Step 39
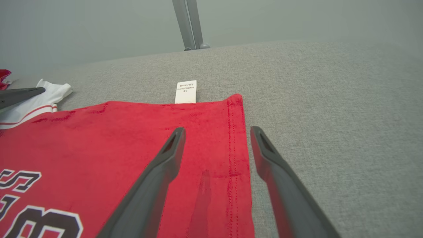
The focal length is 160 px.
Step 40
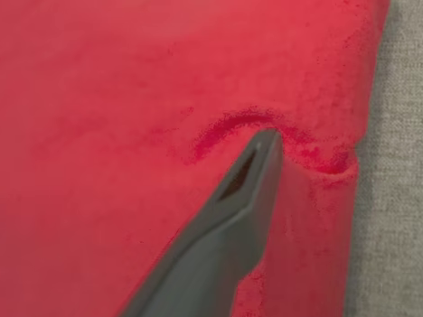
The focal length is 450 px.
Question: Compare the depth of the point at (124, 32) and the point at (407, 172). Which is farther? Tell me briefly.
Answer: The point at (124, 32), it's more distant.

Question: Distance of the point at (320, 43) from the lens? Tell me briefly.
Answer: The point at (320, 43) sits about 13.1 cm away.

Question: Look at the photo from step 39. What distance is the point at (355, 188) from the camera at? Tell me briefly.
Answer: Somewhere near 13.1 cm.

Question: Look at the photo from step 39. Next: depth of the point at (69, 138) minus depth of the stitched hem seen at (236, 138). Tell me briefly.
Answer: That's about 2.5 cm.

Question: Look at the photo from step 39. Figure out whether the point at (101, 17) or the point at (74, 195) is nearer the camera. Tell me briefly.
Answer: The point at (74, 195), I think.

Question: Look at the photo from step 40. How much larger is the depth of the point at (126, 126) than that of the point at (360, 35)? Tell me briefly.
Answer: It's 4.2 cm farther away.

